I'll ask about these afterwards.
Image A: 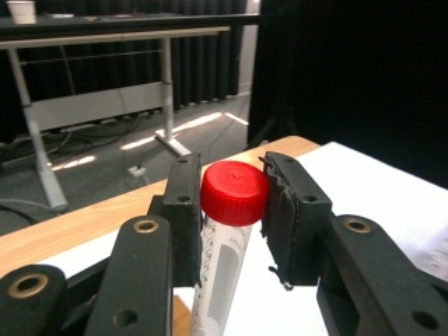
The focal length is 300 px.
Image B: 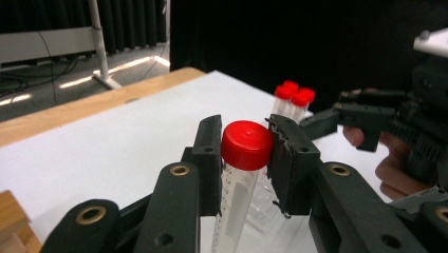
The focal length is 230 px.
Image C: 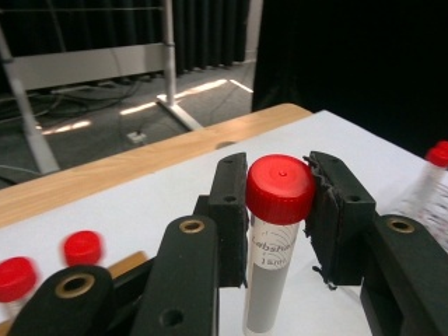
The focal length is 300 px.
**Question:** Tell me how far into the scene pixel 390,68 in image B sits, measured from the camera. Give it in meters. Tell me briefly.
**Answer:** Pixel 390,68 in image B sits about 0.92 m away.

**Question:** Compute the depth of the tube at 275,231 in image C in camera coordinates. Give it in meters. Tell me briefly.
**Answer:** Somewhere near 0.09 m.

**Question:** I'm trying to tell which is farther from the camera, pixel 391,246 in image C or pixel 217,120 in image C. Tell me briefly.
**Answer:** Pixel 217,120 in image C, it's more distant.

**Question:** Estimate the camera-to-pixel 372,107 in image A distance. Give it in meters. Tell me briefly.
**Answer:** Pixel 372,107 in image A sits about 1.25 m away.

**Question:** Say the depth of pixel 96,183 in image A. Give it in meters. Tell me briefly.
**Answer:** It's about 1.50 m away.

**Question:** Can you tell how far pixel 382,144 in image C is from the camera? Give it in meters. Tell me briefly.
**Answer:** It's about 0.54 m away.

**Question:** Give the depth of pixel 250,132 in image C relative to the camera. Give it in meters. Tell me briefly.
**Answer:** Roughly 0.58 m.

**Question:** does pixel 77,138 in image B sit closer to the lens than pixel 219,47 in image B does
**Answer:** yes

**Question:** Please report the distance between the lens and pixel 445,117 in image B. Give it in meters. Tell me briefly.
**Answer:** That's 0.17 m.

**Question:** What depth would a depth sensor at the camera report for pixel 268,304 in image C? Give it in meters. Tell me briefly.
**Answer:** Roughly 0.11 m from the viewpoint.

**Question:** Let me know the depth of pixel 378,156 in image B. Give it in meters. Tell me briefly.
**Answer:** The depth is 0.42 m.

